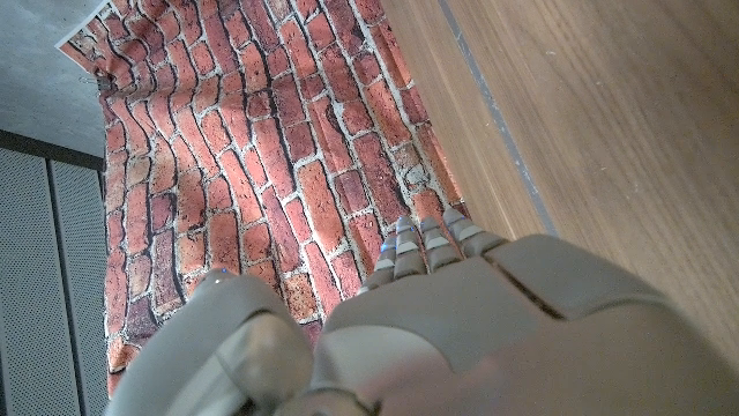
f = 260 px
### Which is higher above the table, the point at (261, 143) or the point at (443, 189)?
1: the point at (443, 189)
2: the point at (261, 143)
2

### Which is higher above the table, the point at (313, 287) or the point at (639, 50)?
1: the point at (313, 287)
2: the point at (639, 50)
1

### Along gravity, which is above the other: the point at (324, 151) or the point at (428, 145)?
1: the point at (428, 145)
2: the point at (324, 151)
2

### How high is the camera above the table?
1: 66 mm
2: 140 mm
2

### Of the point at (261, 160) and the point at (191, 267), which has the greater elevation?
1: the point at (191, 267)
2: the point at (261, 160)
1

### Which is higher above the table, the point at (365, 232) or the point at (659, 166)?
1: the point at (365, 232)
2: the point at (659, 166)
1

